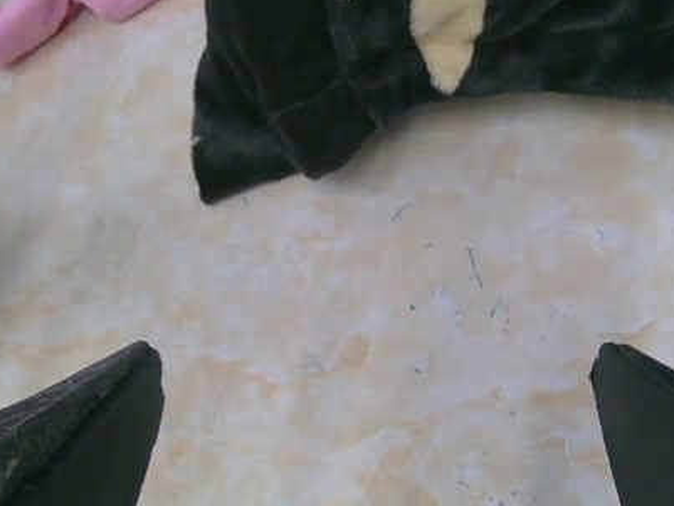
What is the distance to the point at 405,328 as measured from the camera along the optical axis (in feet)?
1.239

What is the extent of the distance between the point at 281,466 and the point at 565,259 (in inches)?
7.03

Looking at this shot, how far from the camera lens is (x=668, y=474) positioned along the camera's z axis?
107mm

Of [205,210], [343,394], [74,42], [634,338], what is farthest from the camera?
[74,42]

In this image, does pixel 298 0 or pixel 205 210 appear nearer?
pixel 298 0

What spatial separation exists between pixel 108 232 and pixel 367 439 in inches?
8.95

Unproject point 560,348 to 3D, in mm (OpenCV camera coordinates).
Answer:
(108, 46, 343)

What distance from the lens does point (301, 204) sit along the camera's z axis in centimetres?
43.5

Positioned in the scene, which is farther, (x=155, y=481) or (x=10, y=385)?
(x=10, y=385)

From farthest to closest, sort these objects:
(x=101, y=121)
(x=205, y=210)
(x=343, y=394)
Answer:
(x=101, y=121) > (x=205, y=210) > (x=343, y=394)

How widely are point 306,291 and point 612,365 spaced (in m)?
0.281

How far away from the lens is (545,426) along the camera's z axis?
0.332 metres

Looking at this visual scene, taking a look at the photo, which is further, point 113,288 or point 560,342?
point 113,288

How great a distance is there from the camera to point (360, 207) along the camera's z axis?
1.373ft

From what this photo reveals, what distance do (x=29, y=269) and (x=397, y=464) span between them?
0.287 m

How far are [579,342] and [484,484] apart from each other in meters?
0.081

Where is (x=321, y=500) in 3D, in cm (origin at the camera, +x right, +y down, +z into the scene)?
(-0.7, 12.1, 35.8)

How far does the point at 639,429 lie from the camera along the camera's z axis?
0.119 meters

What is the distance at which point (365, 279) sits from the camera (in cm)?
39.8

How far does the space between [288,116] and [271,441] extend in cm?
17.2

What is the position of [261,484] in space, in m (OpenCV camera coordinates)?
(-0.037, 0.118, 0.373)

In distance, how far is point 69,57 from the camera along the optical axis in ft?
1.868

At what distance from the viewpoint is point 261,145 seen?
0.445m
